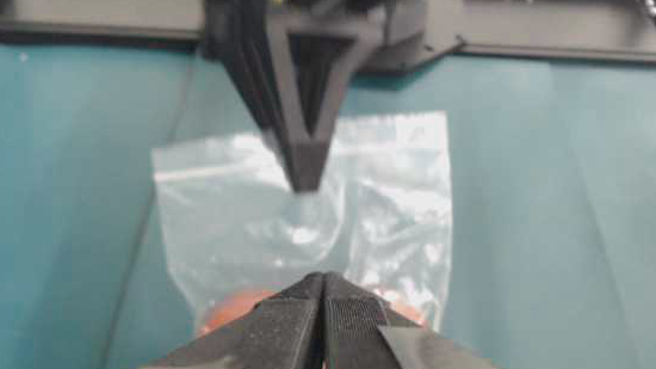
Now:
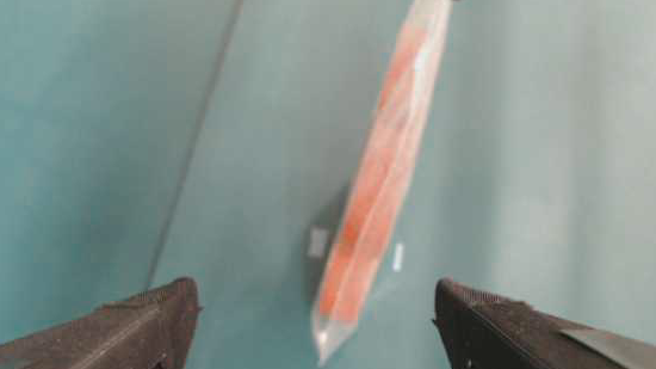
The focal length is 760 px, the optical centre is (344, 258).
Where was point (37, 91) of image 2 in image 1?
out of view
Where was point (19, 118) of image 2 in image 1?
out of view
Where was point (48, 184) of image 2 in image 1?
out of view
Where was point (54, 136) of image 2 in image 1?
out of view
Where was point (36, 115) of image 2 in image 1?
out of view
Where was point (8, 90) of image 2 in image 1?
out of view
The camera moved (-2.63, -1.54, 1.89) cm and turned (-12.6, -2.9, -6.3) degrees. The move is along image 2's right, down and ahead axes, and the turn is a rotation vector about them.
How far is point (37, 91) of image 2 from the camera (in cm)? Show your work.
Same point in image 1: out of view, so can't triangulate
Estimated depth ≈ 46.9 cm
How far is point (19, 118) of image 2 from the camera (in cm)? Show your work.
Same point in image 1: out of view, so can't triangulate
Estimated depth ≈ 45.5 cm
